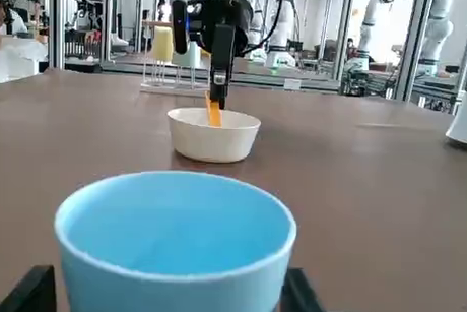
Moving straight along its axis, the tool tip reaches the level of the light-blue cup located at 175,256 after 9 mm.
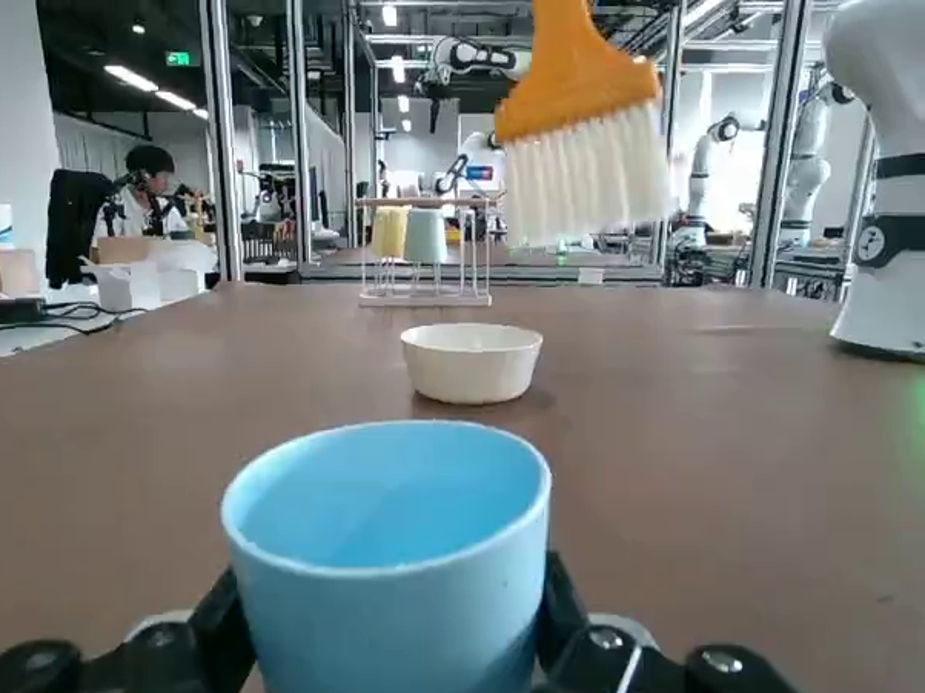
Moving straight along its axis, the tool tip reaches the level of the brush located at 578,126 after 196 mm.
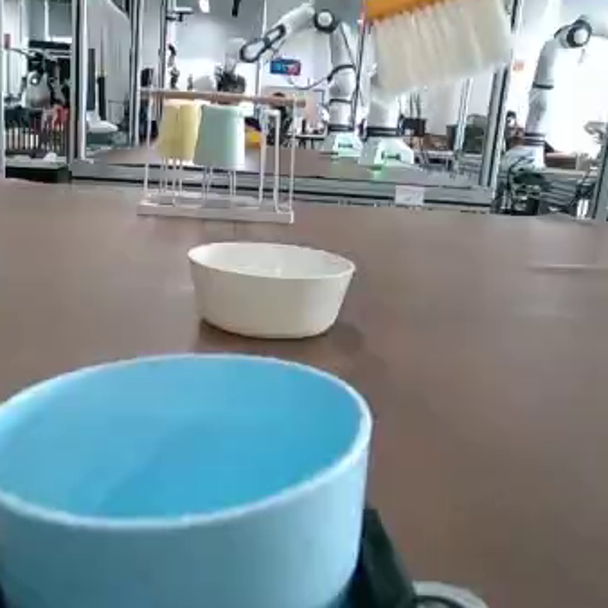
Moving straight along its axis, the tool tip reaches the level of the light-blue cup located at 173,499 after 6 mm.
